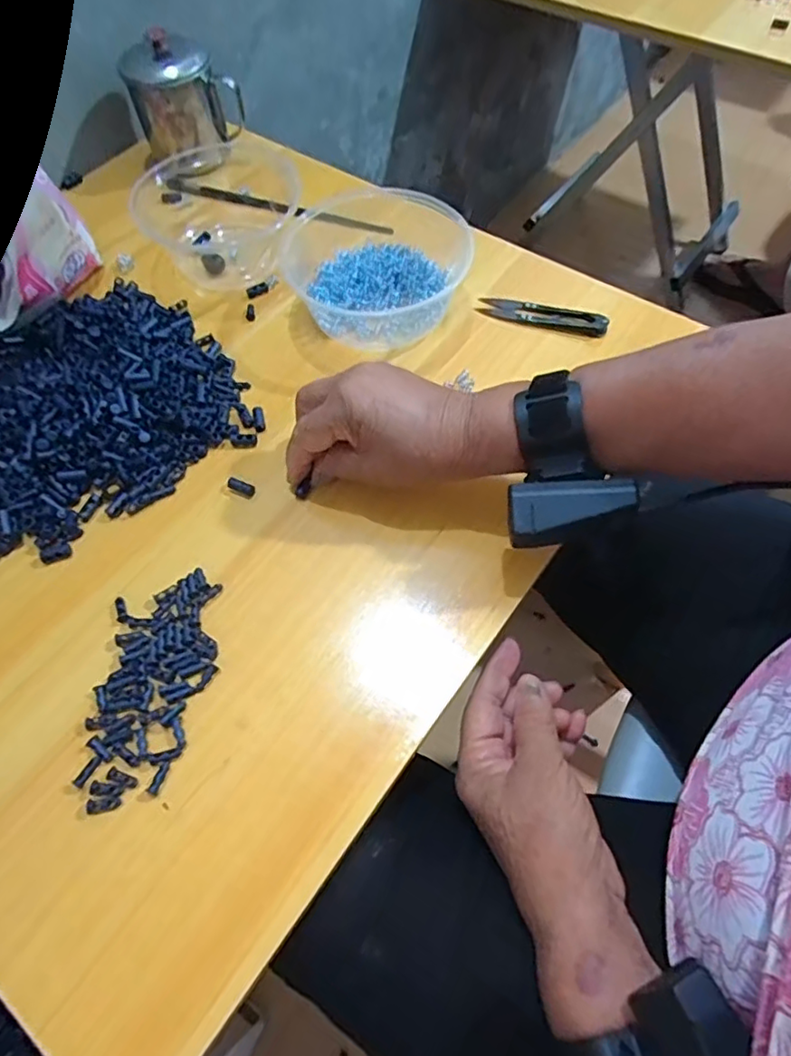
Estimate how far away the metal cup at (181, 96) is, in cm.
56.5
